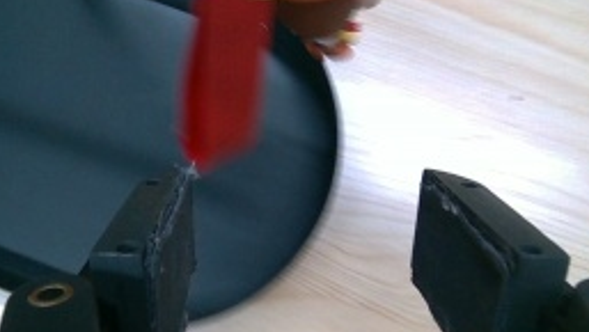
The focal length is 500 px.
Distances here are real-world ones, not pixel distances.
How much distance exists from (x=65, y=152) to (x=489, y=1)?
21.6 centimetres

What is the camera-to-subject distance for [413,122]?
0.785 feet

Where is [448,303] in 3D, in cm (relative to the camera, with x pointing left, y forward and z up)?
(-2.8, 9.2, -2.5)

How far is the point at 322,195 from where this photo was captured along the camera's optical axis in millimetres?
228

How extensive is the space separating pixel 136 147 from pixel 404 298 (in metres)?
0.139

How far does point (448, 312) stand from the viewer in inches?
3.63

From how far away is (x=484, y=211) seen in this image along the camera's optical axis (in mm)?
87

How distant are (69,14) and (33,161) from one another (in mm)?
72

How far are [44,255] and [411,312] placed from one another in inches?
6.52

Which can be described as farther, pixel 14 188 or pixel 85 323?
pixel 14 188

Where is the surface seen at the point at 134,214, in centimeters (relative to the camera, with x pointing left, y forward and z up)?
(2.7, 8.3, -0.8)

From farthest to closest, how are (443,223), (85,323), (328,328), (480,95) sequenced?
(480,95)
(328,328)
(443,223)
(85,323)

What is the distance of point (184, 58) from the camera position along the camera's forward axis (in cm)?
23.4

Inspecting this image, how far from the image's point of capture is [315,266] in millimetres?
223

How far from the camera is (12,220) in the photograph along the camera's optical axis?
216 millimetres

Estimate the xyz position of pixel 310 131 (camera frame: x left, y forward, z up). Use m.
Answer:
(-0.007, 0.233, 0.016)

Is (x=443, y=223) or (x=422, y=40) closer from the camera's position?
(x=443, y=223)

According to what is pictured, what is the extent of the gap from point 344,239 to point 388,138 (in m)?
0.052

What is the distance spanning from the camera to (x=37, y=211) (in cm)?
21.7

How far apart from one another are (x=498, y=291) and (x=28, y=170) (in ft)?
0.689

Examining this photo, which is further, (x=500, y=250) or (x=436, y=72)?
(x=436, y=72)

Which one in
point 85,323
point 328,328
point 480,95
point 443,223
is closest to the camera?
point 85,323

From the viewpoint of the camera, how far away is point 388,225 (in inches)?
9.02
